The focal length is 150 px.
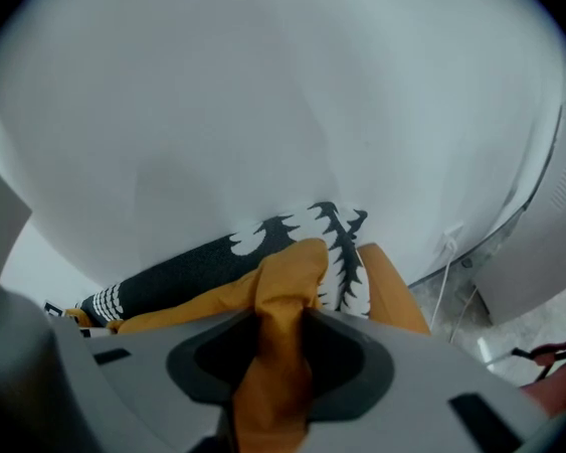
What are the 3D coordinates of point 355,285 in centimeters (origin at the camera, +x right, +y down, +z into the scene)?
(7.8, 6.3, 14.8)

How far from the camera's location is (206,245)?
0.191 meters

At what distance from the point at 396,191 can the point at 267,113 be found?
18.8 cm

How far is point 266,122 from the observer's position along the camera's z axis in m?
0.120

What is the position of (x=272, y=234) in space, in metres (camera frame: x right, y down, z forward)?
(-0.011, 0.008, 0.160)

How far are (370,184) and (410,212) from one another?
115mm

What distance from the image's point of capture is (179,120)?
4.15 inches

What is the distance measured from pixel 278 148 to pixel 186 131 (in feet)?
0.288

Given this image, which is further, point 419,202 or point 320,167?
point 419,202

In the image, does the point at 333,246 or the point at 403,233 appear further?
the point at 403,233

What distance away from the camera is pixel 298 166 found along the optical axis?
0.151 metres

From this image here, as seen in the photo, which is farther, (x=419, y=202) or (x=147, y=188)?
(x=419, y=202)

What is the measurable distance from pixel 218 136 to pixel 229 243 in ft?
0.376

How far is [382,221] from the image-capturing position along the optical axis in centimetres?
21.7

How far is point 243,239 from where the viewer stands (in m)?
0.169

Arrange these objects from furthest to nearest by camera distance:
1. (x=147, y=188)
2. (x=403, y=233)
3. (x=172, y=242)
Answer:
1. (x=403, y=233)
2. (x=172, y=242)
3. (x=147, y=188)

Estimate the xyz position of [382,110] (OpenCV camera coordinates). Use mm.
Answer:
(99, -117, 116)

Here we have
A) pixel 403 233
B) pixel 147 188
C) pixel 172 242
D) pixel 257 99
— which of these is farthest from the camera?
pixel 403 233

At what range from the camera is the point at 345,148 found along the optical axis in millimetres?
142

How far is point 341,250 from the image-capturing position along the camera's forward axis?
0.148 m

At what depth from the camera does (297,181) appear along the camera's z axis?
6.36 inches

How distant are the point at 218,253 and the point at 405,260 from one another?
0.417 m

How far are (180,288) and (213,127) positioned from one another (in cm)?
20.4
